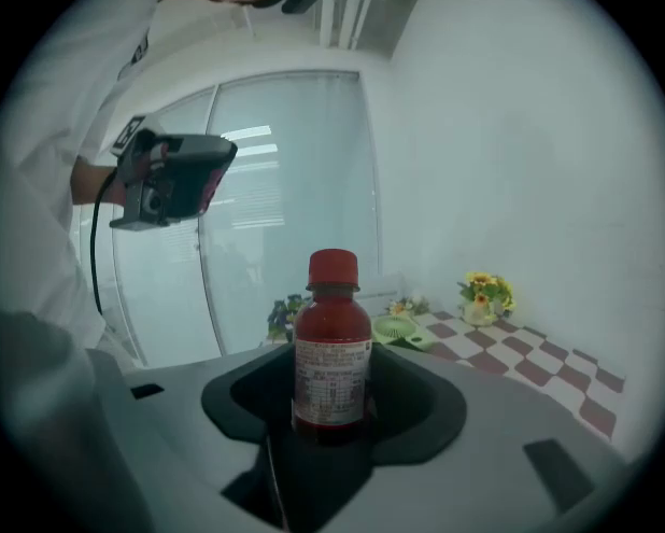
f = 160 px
Q1. Say whether the spot at (312,131) sits closer to the lens than the small bottle located at (334,350) does.
A1. No.

Q2. Is the spot at (255,154) nearer the camera than the spot at (327,255), or is it the reverse?
A2. The spot at (327,255).

Q3. How far is the spot at (351,196) from me, looking through this camera? Report lengths in cm.
A3. 82.9 cm.

Q4. The spot at (235,307) is less than 40 cm from camera, true?
A4. No.

Q5. Which is further off, the spot at (456,158) or the spot at (330,114)?
A5. The spot at (330,114).

